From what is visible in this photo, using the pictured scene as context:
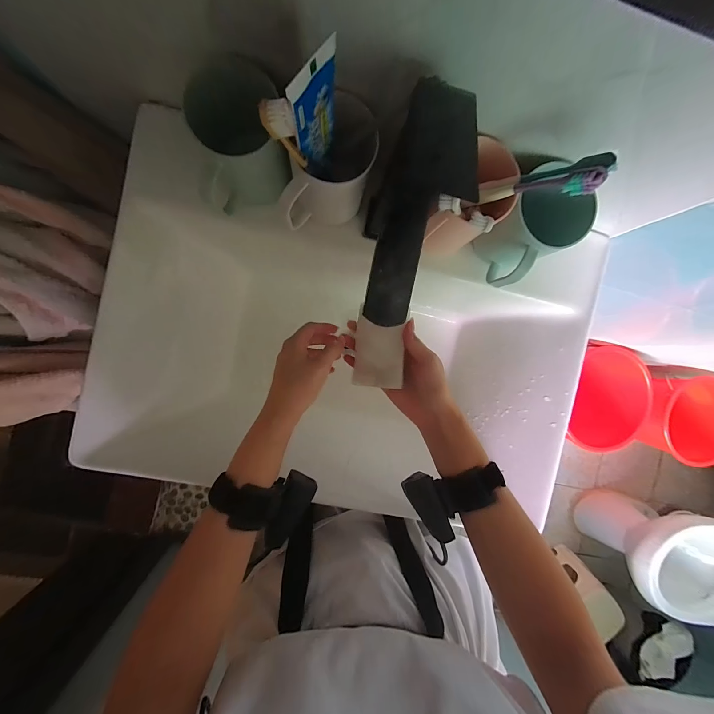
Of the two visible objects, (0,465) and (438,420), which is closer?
(438,420)

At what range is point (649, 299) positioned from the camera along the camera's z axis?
4.106 ft

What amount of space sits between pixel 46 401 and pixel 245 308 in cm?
30.4

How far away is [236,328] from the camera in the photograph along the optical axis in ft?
1.687

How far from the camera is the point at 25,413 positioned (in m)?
0.419

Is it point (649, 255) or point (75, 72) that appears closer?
point (75, 72)

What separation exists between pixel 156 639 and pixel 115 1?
63.6 cm

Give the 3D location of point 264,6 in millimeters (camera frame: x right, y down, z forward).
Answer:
(-64, -242, 213)

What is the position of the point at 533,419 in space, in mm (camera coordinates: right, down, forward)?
(248, 89, 434)

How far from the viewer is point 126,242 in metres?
0.357

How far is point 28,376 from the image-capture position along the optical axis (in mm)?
416

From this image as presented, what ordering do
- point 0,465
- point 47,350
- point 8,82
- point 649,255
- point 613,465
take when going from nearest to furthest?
1. point 8,82
2. point 47,350
3. point 0,465
4. point 649,255
5. point 613,465

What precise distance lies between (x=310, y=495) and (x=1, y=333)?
1.467ft

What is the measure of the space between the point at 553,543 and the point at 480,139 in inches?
72.07

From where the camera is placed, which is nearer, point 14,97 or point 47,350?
point 14,97

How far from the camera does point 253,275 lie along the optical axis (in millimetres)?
490

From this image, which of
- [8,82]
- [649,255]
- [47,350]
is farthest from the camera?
[649,255]

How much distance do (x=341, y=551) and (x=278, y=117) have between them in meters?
0.438

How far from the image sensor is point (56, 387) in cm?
44.7

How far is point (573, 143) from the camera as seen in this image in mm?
278

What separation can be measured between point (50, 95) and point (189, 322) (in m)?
0.290

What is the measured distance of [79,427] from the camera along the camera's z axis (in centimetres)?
35.0

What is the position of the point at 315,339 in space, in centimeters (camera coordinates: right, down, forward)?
(-5.4, -2.2, 40.0)
